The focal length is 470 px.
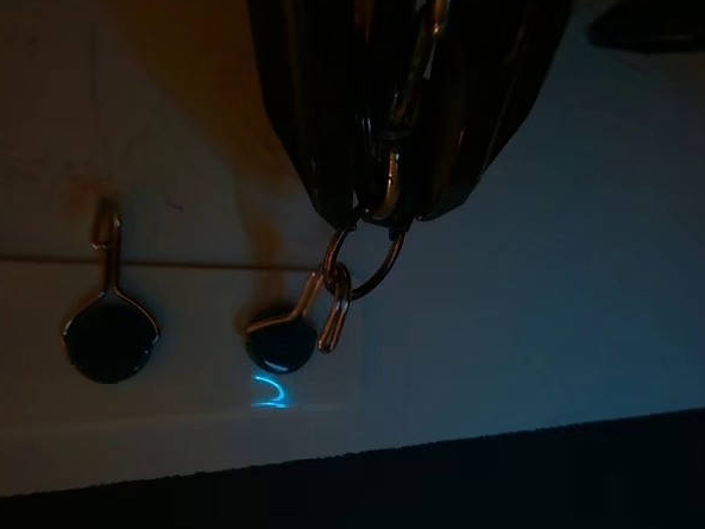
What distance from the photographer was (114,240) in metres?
0.132

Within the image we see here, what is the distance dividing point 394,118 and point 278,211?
7.6cm

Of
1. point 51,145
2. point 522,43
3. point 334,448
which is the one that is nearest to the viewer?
point 522,43

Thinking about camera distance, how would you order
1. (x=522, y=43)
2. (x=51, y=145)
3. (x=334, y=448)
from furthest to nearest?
(x=334, y=448) > (x=51, y=145) > (x=522, y=43)

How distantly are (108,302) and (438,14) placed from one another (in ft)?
0.378

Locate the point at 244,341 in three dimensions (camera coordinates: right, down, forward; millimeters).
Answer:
(-36, 25, 153)

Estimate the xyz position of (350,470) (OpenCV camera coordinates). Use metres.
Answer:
(-0.001, 0.079, 0.177)

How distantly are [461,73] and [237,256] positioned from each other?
97 mm

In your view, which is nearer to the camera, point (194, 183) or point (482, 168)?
point (482, 168)

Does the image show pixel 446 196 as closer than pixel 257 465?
Yes

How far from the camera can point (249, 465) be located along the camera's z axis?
0.163m

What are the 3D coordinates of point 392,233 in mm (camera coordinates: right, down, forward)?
(9, -7, 108)

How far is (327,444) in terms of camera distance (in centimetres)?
17.5

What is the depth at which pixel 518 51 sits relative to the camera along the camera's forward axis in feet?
0.216

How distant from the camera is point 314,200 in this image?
3.49 inches

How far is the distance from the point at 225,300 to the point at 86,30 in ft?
0.266

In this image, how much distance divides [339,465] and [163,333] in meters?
0.083

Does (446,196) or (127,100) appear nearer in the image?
(446,196)

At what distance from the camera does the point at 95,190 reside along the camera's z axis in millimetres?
129

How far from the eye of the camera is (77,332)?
0.428ft

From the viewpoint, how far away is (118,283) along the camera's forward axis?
0.135 metres

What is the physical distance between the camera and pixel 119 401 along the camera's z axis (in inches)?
5.66
